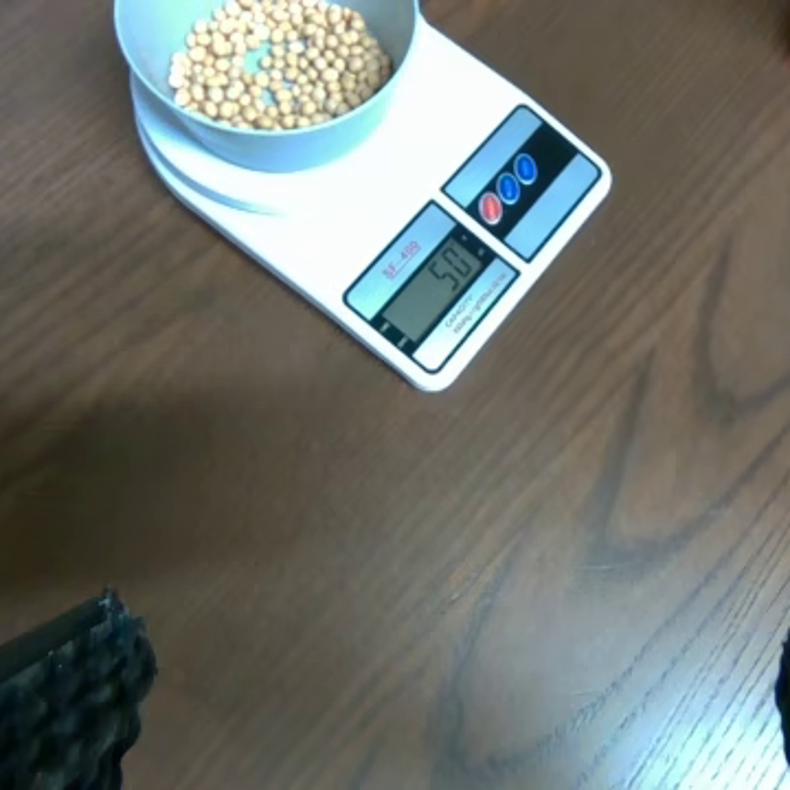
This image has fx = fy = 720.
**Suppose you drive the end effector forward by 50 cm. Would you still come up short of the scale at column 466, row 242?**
no

